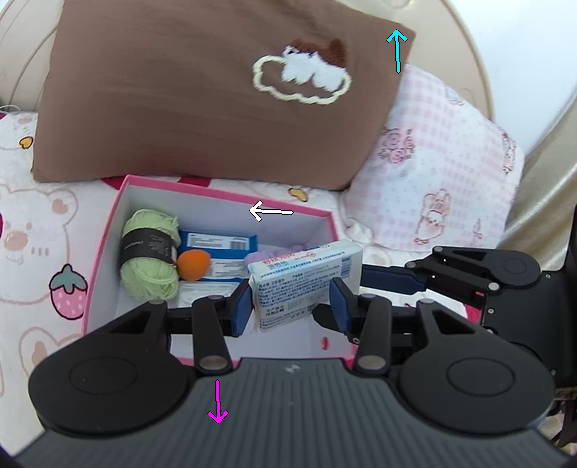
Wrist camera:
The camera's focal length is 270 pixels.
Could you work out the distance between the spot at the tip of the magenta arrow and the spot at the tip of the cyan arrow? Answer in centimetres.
I'd say 52.8 cm.
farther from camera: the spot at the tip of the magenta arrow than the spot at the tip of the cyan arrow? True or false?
false
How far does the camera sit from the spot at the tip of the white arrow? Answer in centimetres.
About 35.9 cm from the camera.
